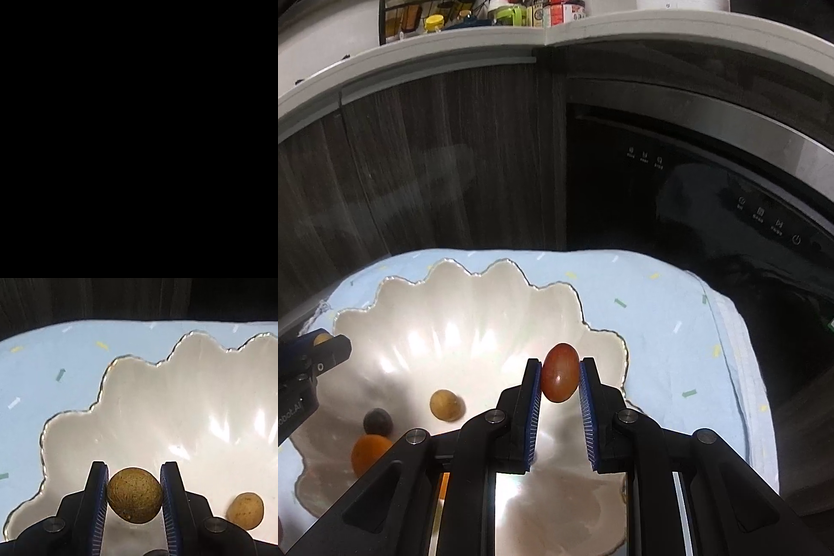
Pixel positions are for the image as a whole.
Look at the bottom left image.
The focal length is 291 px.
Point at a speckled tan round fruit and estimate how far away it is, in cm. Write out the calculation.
Position in the image: (134, 495)
Edge pixels: (113, 474), (155, 516)
Size in the image = √((155 - 113)² + (516 - 474)²) = 59 px
Real size ≈ 2.3 cm
Distance = focal length · real size / size in the image = 291 · 2.3 / 59 = 11.3 cm
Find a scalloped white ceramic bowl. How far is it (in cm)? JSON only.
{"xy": [232, 377], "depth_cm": 21.6}
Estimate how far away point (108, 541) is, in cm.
16.8
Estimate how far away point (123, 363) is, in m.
0.191
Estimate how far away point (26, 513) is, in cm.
13.3
